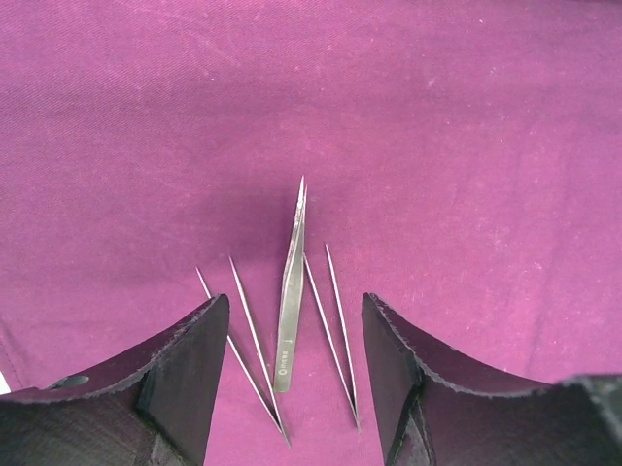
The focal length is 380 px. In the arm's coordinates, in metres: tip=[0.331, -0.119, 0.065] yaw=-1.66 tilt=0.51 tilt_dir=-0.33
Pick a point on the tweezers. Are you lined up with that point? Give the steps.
Tweezers: at (294, 264)
Where the gripper would land: (287, 251)
Gap right in the picture ~ 0.004 m
Gap up in the picture ~ -0.007 m
Picture right, in the arm's axes = (cos(yaw), sin(yaw)) = (cos(-1.66), sin(-1.66)) = (-0.089, -0.996)
Picture up, in the arm's axes = (-sin(yaw), cos(yaw)) = (0.996, -0.089)
Move = gap right * picture right + gap up * picture up = 0.004 * (-0.089, -0.996) + (-0.007) * (0.996, -0.089) = (-0.007, -0.003) m
Target = tip + move = (0.331, -0.119) + (-0.007, -0.003) = (0.324, -0.122) m
Distance to move = sqrt((-0.007)**2 + (-0.003)**2) = 0.008 m
Lined up (within 0.02 m)? 0.008 < 0.02, so yes
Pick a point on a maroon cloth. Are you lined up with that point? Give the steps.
Maroon cloth: at (450, 130)
Where the gripper would land: (287, 251)
Gap right in the picture ~ 0.081 m
Gap up in the picture ~ 0.059 m
Picture right, in the arm's axes = (cos(yaw), sin(yaw)) = (cos(-1.66), sin(-1.66)) = (-0.089, -0.996)
Picture up, in the arm's axes = (-sin(yaw), cos(yaw)) = (0.996, -0.089)
Move = gap right * picture right + gap up * picture up = 0.081 * (-0.089, -0.996) + 0.059 * (0.996, -0.089) = (0.052, -0.086) m
Target = tip + move = (0.331, -0.119) + (0.052, -0.086) = (0.383, -0.205) m
Distance to move = sqrt(0.052**2 + (-0.086)**2) = 0.100 m
Lined up (within 0.02 m)? 0.100 >= 0.02, so no
